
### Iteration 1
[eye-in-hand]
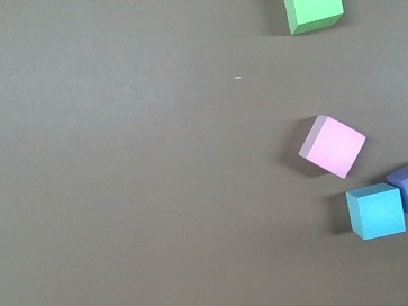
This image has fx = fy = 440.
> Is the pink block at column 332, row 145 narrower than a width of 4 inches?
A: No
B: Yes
B
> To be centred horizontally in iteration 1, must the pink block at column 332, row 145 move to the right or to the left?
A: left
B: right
A

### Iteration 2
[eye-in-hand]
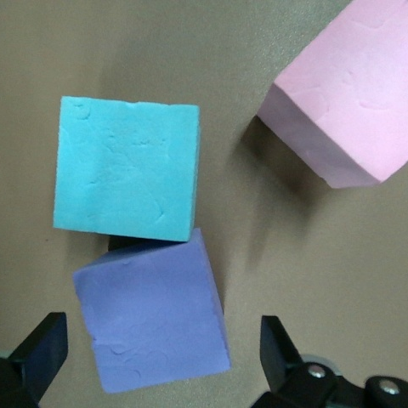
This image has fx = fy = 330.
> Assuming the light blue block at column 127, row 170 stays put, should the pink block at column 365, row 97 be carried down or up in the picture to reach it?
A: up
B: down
B
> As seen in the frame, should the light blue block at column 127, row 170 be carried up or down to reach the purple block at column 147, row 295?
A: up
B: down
B
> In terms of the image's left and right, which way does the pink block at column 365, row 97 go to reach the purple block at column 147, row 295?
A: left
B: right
A
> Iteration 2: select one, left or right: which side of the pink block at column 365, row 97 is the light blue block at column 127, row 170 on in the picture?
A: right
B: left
B
